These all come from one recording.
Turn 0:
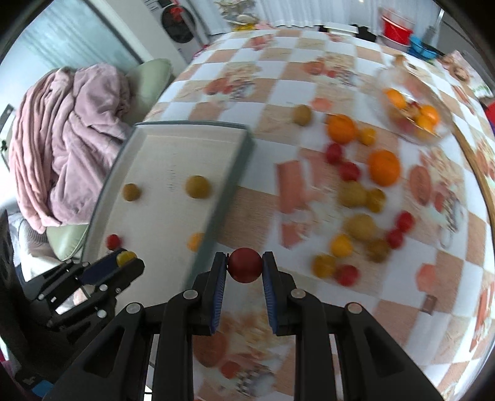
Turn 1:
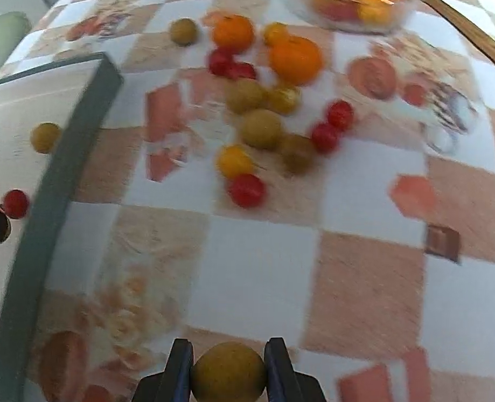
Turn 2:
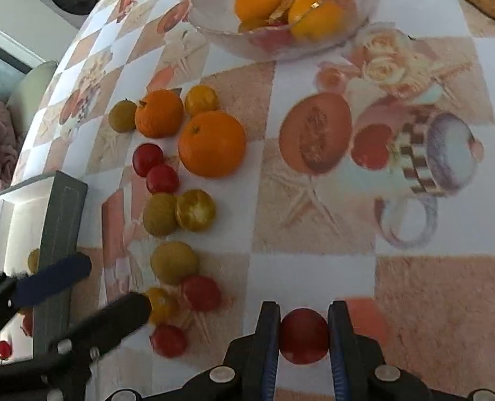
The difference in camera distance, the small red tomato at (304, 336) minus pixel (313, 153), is -0.059 meters.
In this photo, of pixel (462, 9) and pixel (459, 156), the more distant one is pixel (462, 9).
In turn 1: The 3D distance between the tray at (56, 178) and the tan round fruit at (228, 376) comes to 0.184 meters.
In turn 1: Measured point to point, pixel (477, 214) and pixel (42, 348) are 0.294 meters apart.
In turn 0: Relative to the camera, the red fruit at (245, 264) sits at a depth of 0.116 meters.
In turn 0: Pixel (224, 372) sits 0.150 meters from the camera.
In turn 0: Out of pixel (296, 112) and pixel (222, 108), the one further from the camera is pixel (222, 108).
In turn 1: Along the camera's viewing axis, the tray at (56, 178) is 0.204 meters out.
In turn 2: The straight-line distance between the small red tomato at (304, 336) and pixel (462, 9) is 0.215 meters.
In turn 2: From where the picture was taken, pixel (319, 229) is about 0.153 meters away.
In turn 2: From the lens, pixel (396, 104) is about 0.153 meters away.
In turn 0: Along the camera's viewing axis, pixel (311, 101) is 0.218 meters out.
